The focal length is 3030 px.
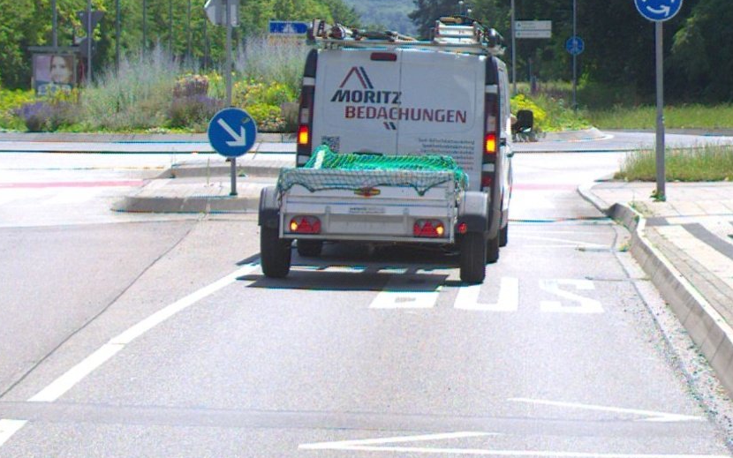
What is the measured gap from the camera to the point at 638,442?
1382 centimetres

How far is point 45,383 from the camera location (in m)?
15.8

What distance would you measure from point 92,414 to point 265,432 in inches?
41.4

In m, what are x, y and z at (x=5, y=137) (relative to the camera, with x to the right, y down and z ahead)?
(-7.04, -1.78, 59.28)

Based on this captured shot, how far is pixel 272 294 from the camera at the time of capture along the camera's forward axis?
76.4 feet

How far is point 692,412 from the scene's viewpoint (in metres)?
15.1

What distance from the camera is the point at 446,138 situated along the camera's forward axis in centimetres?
2650

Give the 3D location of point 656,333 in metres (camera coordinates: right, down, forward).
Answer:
(1.95, 0.70, 20.33)

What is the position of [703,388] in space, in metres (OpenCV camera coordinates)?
(1.83, 0.86, 16.39)

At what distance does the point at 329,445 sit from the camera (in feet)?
43.4

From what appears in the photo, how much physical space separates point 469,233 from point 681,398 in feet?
24.8

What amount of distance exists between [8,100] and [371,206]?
4222 centimetres

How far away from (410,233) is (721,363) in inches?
217

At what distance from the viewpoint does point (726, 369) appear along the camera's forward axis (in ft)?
57.3

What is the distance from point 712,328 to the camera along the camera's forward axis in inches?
775

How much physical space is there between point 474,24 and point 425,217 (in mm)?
3861

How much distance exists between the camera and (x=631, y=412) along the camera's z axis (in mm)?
15166
